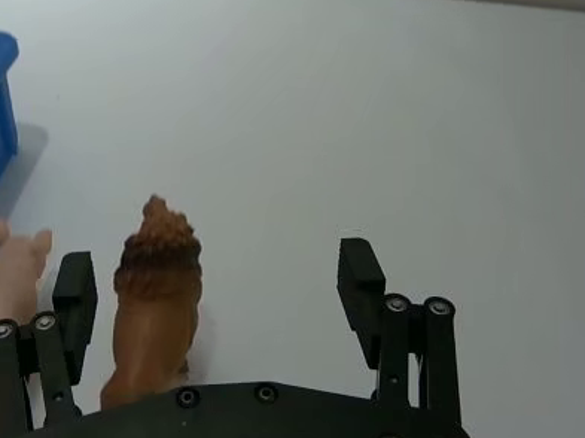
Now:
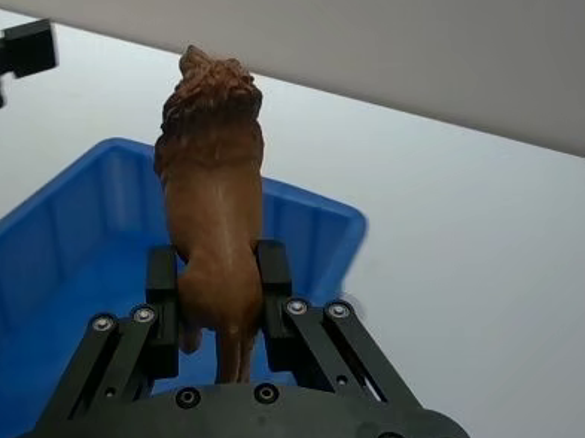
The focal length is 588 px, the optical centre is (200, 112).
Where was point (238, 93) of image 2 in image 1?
moved
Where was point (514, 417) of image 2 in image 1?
[176, 188]
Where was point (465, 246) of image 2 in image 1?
[148, 65]
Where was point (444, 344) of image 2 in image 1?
[121, 147]
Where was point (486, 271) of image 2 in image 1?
[164, 82]
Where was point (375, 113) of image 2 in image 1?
out of view
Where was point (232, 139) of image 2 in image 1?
moved
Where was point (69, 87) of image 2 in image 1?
out of view
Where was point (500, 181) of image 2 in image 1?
[185, 7]
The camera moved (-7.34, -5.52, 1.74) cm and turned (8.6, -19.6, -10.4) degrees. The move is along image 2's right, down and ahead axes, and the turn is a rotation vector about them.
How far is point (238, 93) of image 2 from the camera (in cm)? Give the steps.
Same point in image 1: it moved, so can't triangulate
Depth ≈ 17.1 cm
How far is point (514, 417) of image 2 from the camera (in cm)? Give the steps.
Same point in image 1: (176, 188)
Lens distortion: small
Without the rotation = (176, 188) rotated by (-8.6, 19.6, 10.4) degrees = (361, 299)
Shift in x = 361 - 514 = -153 px
Pixels from centre = 361 - 200 = 161 px
Depth = (focal length × move right - pixels from centre × move ahead) / shift = (588 × (-7.34) - 161 × 1.74) / (-153) = (-4315.92 - 280.14) / (-153) = -4596.06 / (-153) = 30.0 cm
